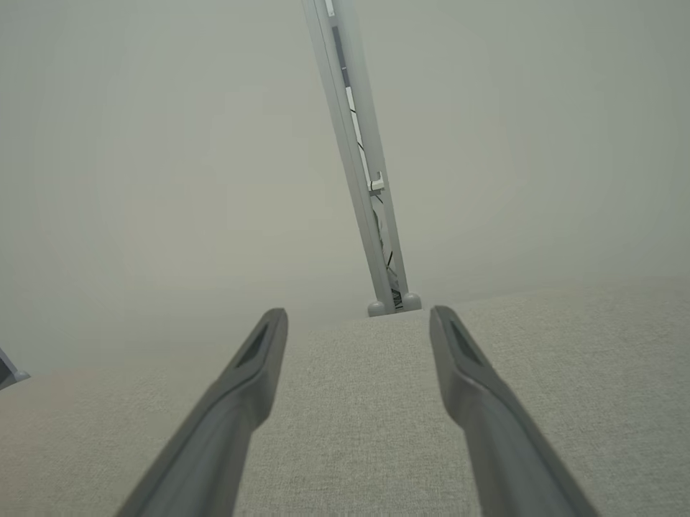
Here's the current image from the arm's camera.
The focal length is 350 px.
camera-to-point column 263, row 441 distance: 11.4 in
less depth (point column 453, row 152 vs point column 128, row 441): point column 128, row 441
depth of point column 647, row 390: 9.8 in
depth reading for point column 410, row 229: 28.2 in
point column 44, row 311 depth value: 33.2 in
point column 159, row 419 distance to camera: 14.1 in
